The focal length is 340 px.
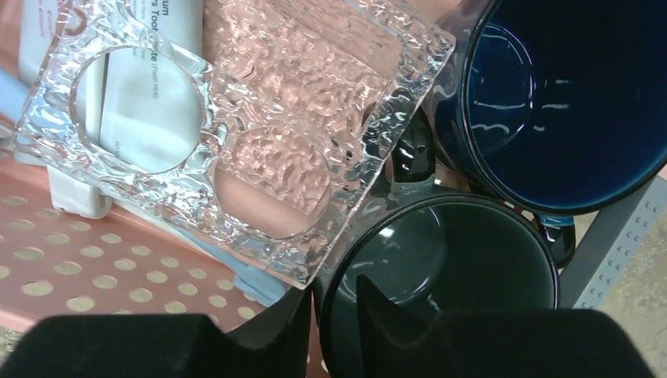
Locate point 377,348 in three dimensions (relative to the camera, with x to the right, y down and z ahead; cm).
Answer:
(0.9, 3.8, 8.3)

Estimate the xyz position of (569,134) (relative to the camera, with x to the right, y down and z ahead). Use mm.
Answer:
(102, -26, 150)

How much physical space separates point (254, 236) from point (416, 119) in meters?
0.066

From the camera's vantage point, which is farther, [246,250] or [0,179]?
[0,179]

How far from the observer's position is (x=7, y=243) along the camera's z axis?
133 millimetres

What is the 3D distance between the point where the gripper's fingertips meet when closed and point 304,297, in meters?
0.033

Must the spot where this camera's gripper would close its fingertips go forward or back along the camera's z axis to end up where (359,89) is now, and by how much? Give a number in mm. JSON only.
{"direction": "forward", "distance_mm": 38}

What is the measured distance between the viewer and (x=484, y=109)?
0.187 metres

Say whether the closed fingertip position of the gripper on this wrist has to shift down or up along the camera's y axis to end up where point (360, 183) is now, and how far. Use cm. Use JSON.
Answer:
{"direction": "up", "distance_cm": 3.9}

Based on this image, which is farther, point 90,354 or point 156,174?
point 156,174

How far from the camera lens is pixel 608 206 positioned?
13.5 cm

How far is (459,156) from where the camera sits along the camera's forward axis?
12.0 centimetres

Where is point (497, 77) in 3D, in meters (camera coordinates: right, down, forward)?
(0.085, -0.062, 0.183)

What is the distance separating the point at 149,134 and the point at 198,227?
0.075m

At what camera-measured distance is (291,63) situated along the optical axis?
17.8 cm

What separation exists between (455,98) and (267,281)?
0.121 meters

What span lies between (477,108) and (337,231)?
0.398 ft

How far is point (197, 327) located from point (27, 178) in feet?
0.650

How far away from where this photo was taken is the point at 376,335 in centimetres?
8.3

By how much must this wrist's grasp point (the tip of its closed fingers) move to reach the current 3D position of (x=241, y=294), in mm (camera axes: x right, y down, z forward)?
(-48, 16, 29)

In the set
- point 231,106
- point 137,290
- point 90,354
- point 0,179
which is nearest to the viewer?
point 90,354

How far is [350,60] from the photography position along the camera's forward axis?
0.593 feet

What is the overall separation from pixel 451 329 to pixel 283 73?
0.546ft

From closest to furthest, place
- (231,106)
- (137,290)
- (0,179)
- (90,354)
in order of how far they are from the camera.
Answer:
(90,354) < (231,106) < (137,290) < (0,179)

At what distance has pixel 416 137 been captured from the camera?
115 mm

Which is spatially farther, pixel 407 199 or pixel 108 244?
pixel 108 244

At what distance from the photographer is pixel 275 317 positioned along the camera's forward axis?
90 mm
